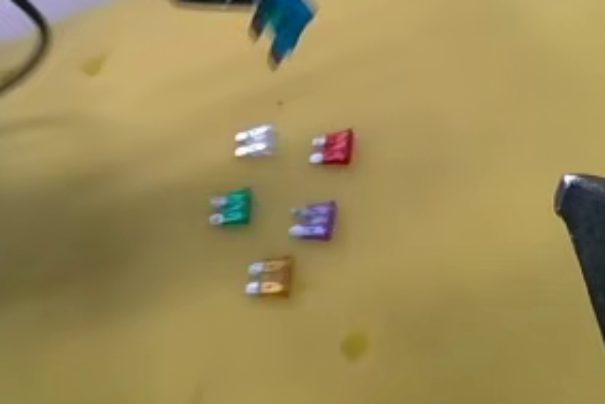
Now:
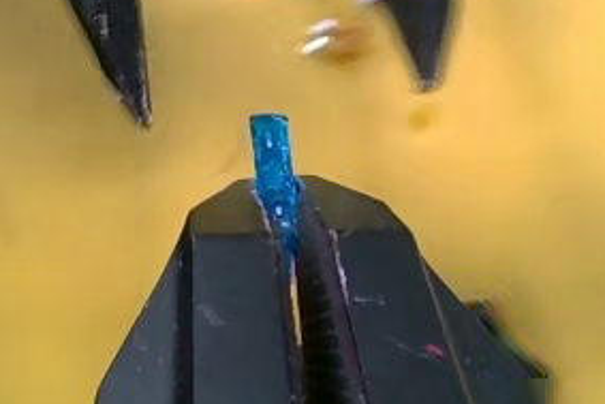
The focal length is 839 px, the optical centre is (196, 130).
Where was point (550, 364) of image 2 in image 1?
out of view
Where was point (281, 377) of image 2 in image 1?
on the gripper
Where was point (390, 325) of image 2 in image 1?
on the gripper
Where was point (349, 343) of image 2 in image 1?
on the gripper
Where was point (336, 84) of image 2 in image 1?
[275, 322]
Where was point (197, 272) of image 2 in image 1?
on the gripper
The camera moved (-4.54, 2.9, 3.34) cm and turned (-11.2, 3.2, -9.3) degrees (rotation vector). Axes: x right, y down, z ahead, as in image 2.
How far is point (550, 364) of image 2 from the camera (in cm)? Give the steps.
In image 1: out of view, so can't triangulate
Depth ≈ 23.0 cm
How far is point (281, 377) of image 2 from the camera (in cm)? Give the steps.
In image 1: it moves with the camera, so can't triangulate
Depth ≈ 6.3 cm
